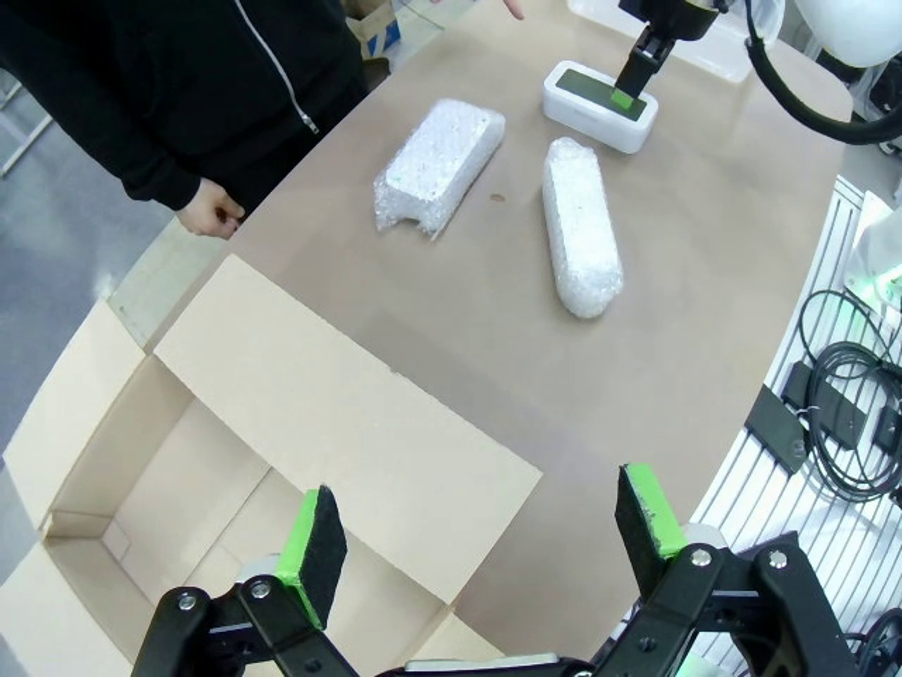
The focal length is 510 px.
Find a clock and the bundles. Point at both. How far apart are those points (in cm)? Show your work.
Clock: at (602, 106), depth ≈ 53.3 cm
Bundles: at (440, 165), depth ≈ 51.7 cm
Offset across the image ≈ 20.8 cm
Depth offset = 53.3 - 51.7 = 1.6 cm
Total distance = sqrt(offset across the image^2 + depth offset^2) = sqrt(20.8^2 + 1.6^2) = 20.9 cm
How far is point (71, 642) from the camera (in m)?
0.328
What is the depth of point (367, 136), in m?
0.603
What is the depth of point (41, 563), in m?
0.359
